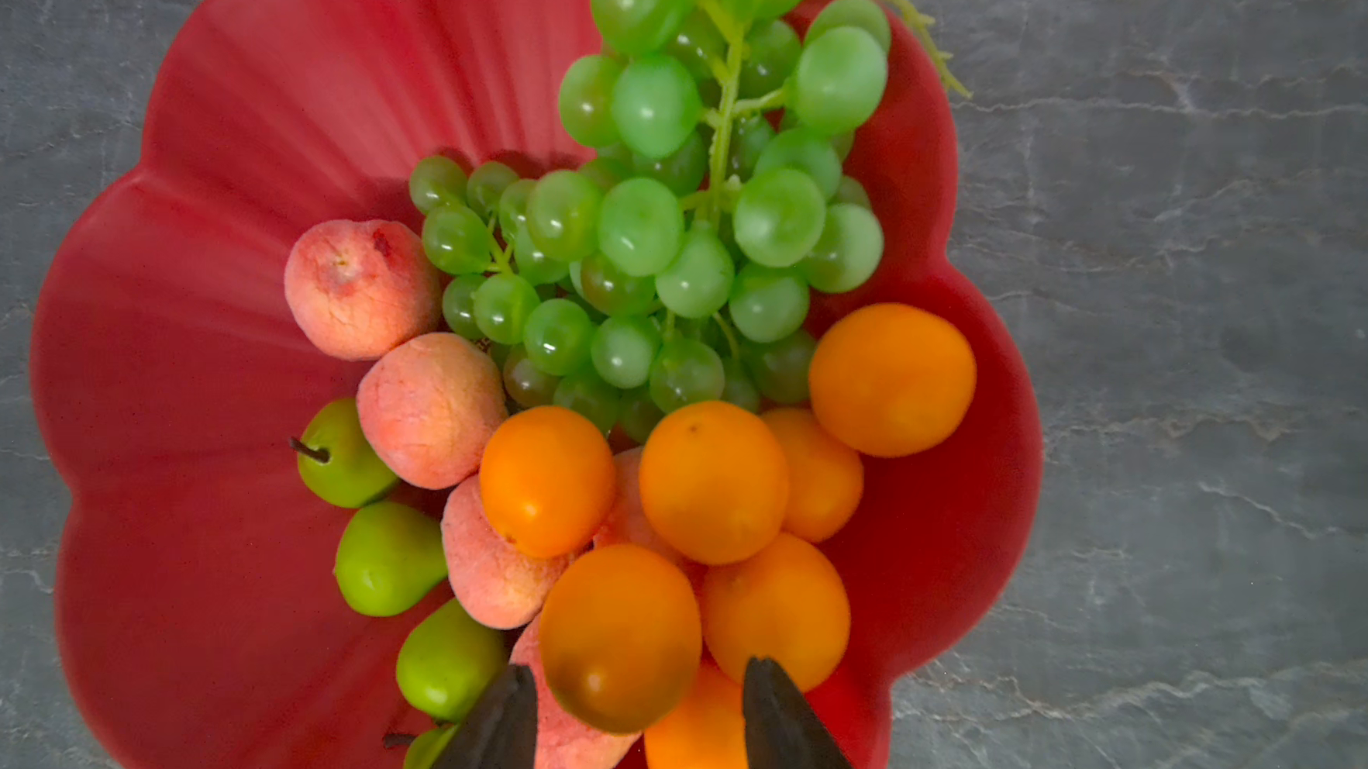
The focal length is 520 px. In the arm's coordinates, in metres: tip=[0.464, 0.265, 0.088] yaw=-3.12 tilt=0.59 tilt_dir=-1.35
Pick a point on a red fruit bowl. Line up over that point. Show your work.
Red fruit bowl: at (355, 58)
Spot straight below the gripper: (640, 689)
Error right in the picture ~ -0.091 m
Error up in the picture ~ 0.148 m
Picture right, in the arm's axes = (cos(yaw), sin(yaw)) = (cos(-3.12), sin(-3.12)) = (-1.000, -0.022)
Picture up, in the arm's axes = (-sin(yaw), cos(yaw)) = (0.022, -1.000)
Move = error right * picture right + error up * picture up = -0.091 * (-1.000, -0.022) + 0.148 * (0.022, -1.000) = (0.094, -0.146) m
Goal = tip + move = (0.464, 0.265) + (0.094, -0.146) = (0.558, 0.119) m
Distance to move = sqrt(0.094**2 + (-0.146)**2) = 0.174 m
Lined up already (within 0.02 m)? 0.174 >= 0.02, so no
